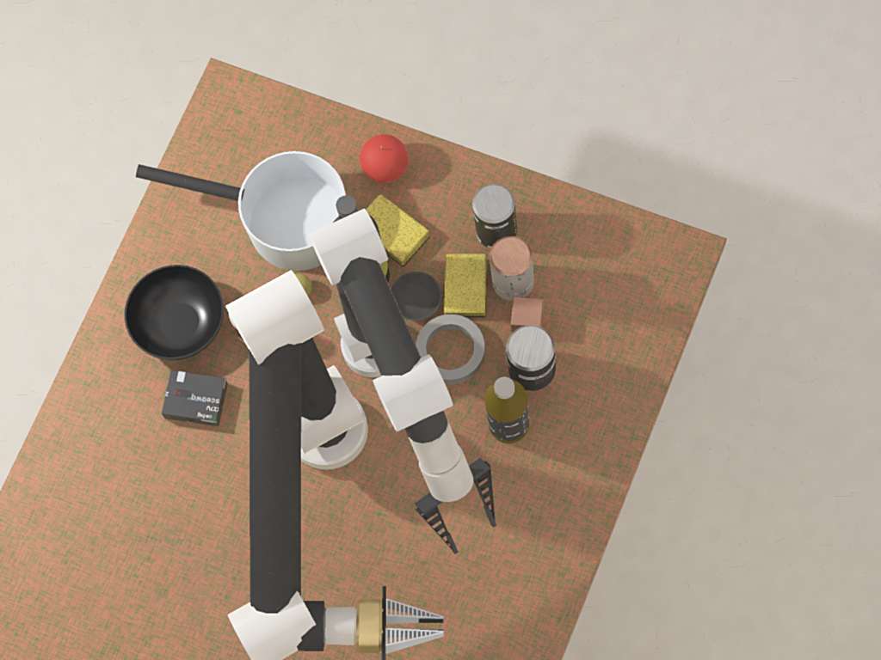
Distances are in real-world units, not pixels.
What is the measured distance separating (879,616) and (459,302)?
1.185 meters

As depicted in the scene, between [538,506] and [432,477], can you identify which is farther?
[538,506]

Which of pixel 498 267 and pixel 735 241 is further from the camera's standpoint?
pixel 735 241

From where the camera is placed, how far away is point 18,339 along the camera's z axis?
13.993 ft

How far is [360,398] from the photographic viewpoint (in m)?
3.301

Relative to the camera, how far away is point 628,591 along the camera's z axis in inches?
158.03

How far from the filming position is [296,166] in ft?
11.114

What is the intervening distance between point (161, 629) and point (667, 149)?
5.386 ft

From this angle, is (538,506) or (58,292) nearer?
(538,506)

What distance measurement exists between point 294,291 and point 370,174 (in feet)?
1.694

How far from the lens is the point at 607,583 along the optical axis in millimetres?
4021

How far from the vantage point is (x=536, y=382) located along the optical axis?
324.4 centimetres

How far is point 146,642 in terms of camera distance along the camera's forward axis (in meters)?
3.197

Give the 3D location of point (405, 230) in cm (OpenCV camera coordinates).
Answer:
(-5.6, -15.9, 335.9)

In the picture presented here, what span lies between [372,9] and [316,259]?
124.7 centimetres

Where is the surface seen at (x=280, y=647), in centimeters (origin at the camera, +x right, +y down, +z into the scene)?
(-22.8, 45.4, 300.0)

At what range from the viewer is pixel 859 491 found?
4.047m
